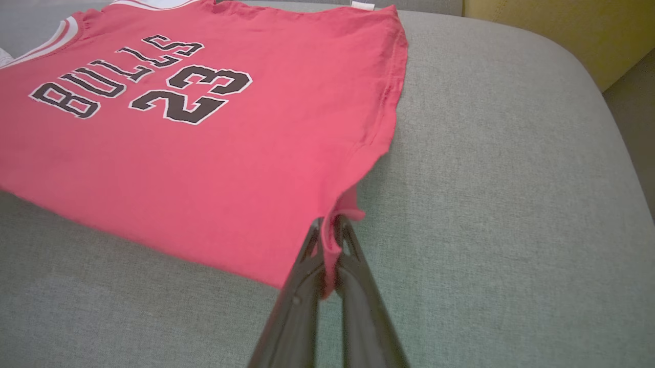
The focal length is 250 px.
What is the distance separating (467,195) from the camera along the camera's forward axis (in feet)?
0.666

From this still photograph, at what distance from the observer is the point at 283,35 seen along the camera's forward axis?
0.921 feet

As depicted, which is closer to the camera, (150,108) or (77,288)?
(77,288)

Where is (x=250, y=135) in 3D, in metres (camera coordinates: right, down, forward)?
(-0.064, -0.057, 0.207)

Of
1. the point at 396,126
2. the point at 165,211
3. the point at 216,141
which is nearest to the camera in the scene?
the point at 165,211

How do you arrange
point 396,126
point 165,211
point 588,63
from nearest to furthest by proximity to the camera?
point 165,211 → point 396,126 → point 588,63

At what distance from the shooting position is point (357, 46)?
263mm

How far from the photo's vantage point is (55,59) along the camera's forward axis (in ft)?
0.808

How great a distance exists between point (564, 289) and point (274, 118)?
10.31 inches

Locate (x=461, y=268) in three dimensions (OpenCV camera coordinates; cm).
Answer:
(9.7, 4.7, 18.2)

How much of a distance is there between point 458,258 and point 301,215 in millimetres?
119

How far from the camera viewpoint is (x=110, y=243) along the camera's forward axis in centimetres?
18.9

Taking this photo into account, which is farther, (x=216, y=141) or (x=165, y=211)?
(x=216, y=141)

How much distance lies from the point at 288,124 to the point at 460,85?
182 millimetres

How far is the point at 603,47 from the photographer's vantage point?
1.273 ft

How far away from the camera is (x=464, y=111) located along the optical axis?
9.43 inches

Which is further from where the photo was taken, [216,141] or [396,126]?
[396,126]

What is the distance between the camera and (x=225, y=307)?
175mm

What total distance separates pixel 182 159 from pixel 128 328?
127mm

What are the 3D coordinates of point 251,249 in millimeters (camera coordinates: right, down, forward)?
(-49, 29, 163)

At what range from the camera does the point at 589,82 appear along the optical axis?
293mm

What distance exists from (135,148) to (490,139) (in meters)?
0.301

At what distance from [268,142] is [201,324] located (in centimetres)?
14.3
